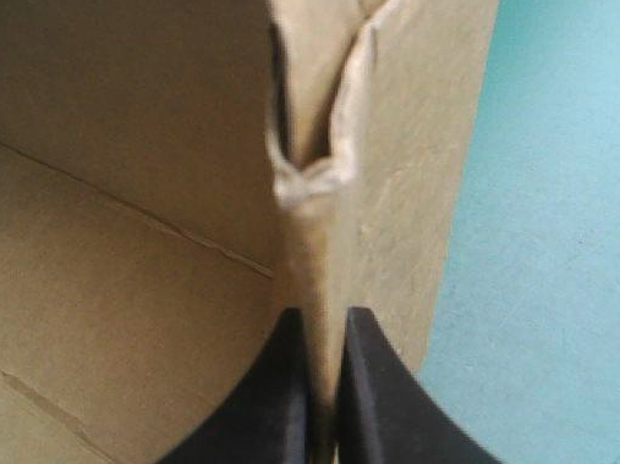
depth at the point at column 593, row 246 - 31.0 cm.
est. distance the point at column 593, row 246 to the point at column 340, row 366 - 25.3 cm.
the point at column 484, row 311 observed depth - 29.2 cm.
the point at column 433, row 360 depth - 28.0 cm.
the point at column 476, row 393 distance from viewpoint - 27.3 cm.
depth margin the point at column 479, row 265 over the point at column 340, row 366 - 20.5 cm.
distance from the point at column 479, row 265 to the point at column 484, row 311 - 2.5 cm.
